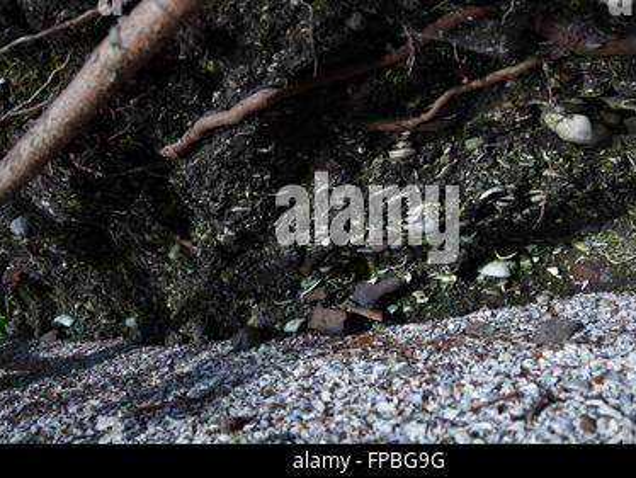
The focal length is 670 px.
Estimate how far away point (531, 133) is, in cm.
89.7
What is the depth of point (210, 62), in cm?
89.1
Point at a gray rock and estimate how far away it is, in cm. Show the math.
Position in the image: (556, 330)
Endpoints: (534, 337), (582, 325)
Size in pixels = sqrt((582 - 534)^2 + (337 - 325)^2) = 49 px
Real size ≈ 5.9 cm
Distance = focal length * real size / size in pixels = 670 * 5.9 / 49 = 80.7 cm
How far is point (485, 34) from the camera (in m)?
0.835
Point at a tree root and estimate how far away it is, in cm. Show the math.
Position in the image: (310, 85)
Endpoints: (160, 153), (490, 7)
Size in pixels = sqrt((490 - 160)^2 + (153 - 7)^2) = 361 px
Real size ≈ 46.3 cm
Distance = focal length * real size / size in pixels = 670 * 46.3 / 361 = 85.9 cm
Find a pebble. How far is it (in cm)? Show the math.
Position in the image: (572, 128)
Endpoints: (545, 116), (597, 138)
Size in pixels = sqrt((597 - 545)^2 + (138 - 116)^2) = 56 px
Real size ≈ 7.3 cm
Distance = focal length * real size / size in pixels = 670 * 7.3 / 56 = 87.3 cm
